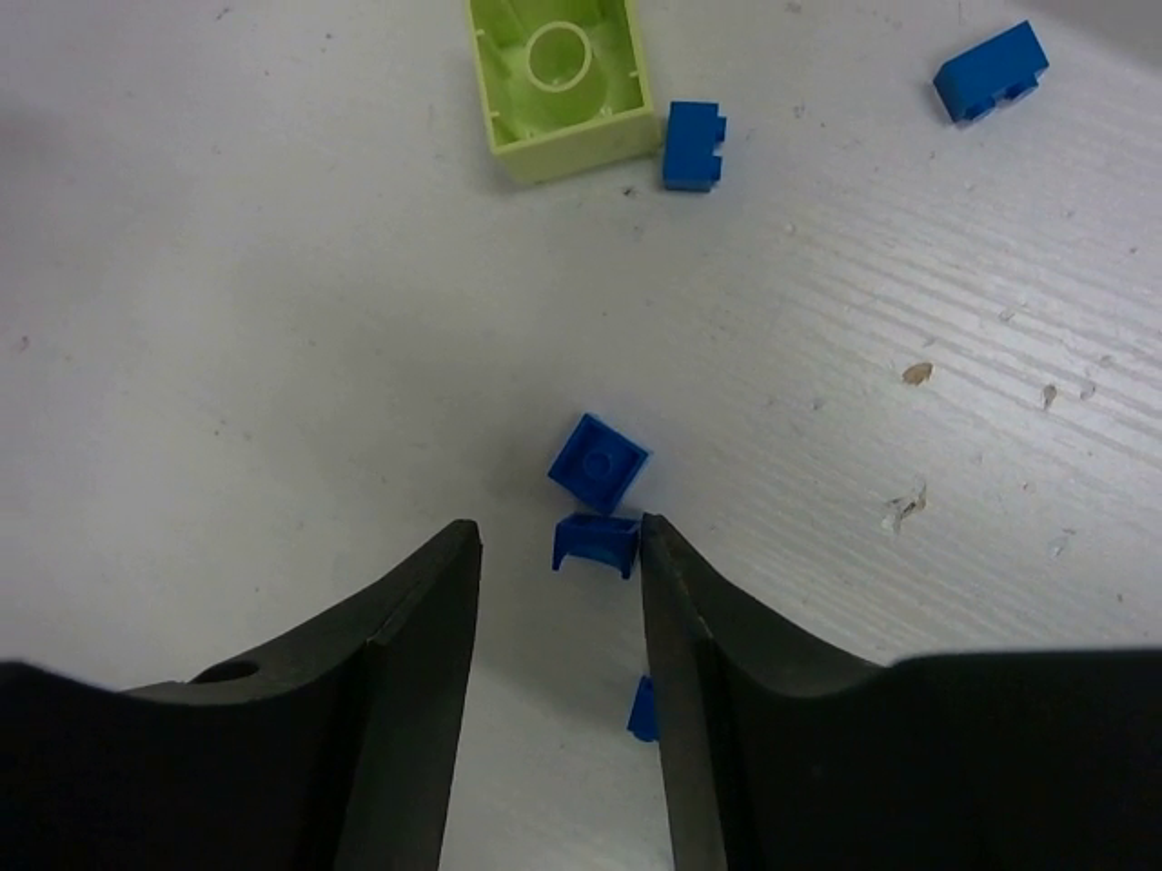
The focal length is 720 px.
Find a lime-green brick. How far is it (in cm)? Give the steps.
Position in the image: (567, 100)
Edges: (482, 94), (645, 67)
Size in pixels = √((645 − 482)² + (94 − 67)²) = 165 px
True size ≈ 3.1 cm
Distance from the camera = focal length × true size / size in pixels = 720 × 3.1 / 165 = 13.5 cm
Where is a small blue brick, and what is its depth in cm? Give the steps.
Position in the image: (1003, 68)
Edges: (977, 46), (1003, 98)
Size in pixels = √((1003 − 977)² + (98 − 46)²) = 58 px
True size ≈ 1.1 cm
Distance from the camera = focal length × true size / size in pixels = 720 × 1.1 / 58 = 13.7 cm
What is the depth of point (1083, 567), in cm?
13.9
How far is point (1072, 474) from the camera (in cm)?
13.8
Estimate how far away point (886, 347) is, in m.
0.144
